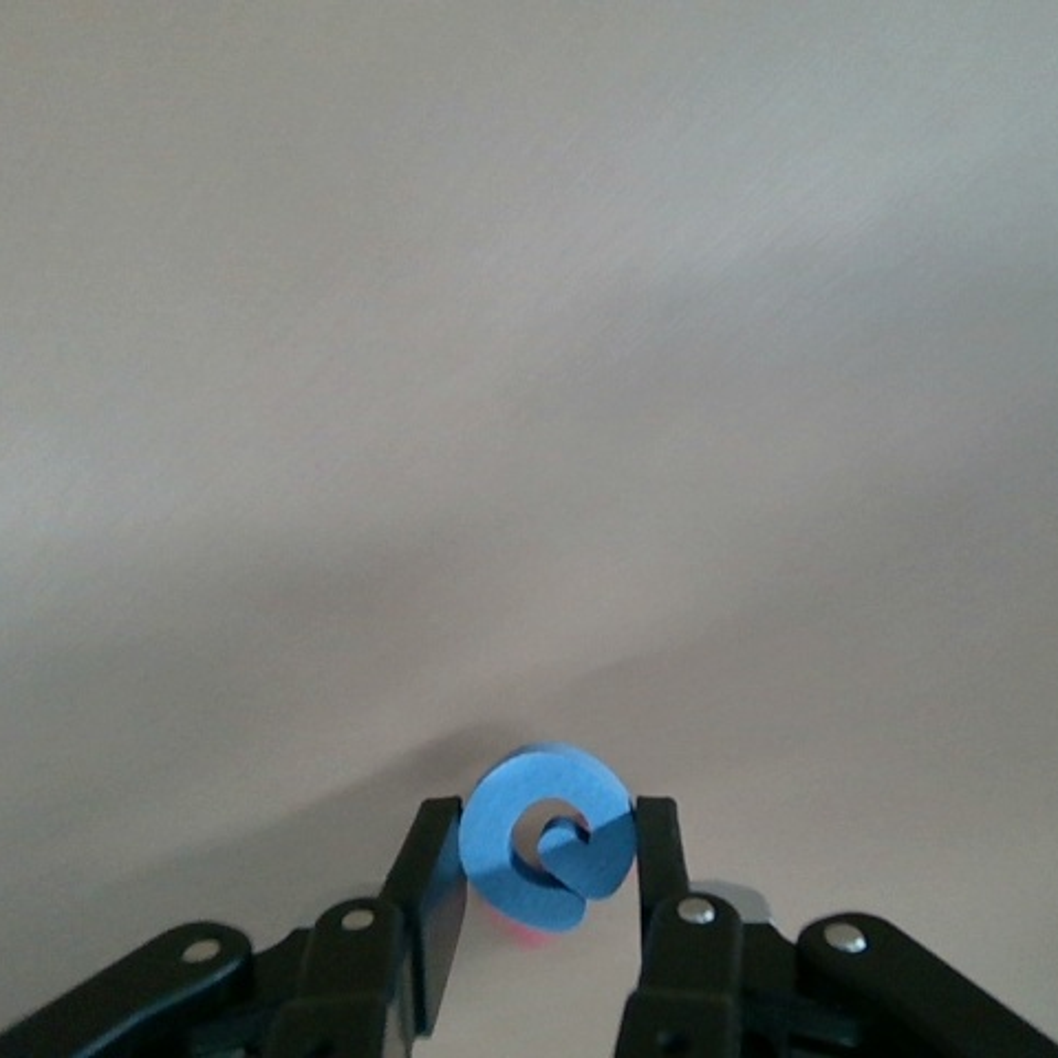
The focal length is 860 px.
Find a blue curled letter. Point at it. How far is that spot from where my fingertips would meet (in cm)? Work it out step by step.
Where the fingertips would meet: at (546, 843), depth ~ 16.4 cm
Blue curled letter: at (585, 860), depth ~ 14.7 cm
Ahead = object depth - fingertip depth = 14.7 - 16.4 = -1.7 cm
Right of the fingertips ~ 0.8 cm
Down from the fingertips ~ -0.3 cm
Distance = sqrt(ahead**2 + right**2 + down**2) = sqrt((-1.7)**2 + 0.8**2 + (-0.3)**2) = 1.9 cm
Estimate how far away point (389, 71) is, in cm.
17.6
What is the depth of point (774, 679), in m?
0.21
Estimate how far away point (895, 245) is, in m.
0.20
